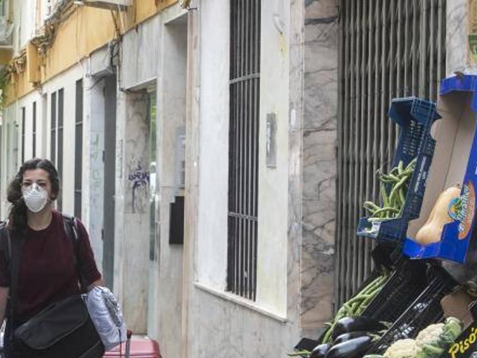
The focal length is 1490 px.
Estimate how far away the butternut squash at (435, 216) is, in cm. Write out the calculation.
Edge pixels: (459, 186), (422, 245)
Real size ≈ 27.6 cm
Size in pixels = √((459 − 422)² + (245 − 186)²) = 70 px
Distance = focal length × real size ÷ size in pixels = 1490 × 27.6 ÷ 70 = 587.5 cm
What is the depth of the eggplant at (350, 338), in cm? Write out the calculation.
Edge pixels: (334, 342), (368, 333)
Real size ≈ 14.8 cm
Size in pixels = √((368 − 334)² + (342 − 333)²) = 35 px
Distance = focal length × real size ÷ size in pixels = 1490 × 14.8 ÷ 35 = 630.1 cm
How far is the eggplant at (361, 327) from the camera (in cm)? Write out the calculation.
Edge pixels: (331, 336), (385, 326)
Real size ≈ 23.7 cm
Size in pixels = √((385 − 331)² + (336 − 326)²) = 55 px
Distance = focal length × real size ÷ size in pixels = 1490 × 23.7 ÷ 55 = 642.1 cm
